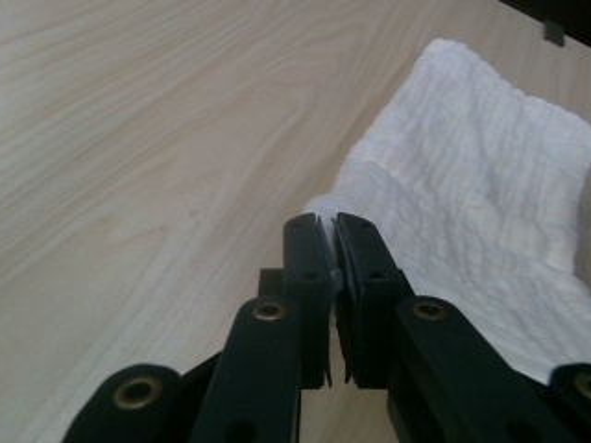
What distance is the cloth near (488, 185) from the camera at in centimetres? 22.2
How much farther from the viewer is the surface at (457, 176) than the bench near (82, 139) in centimetres? 3.6
Along the viewing direction, how far away is the surface at (154, 336) in centimetres? 14.4
What's the distance from my viewpoint to the surface at (143, 346) in centimetres? 14.2
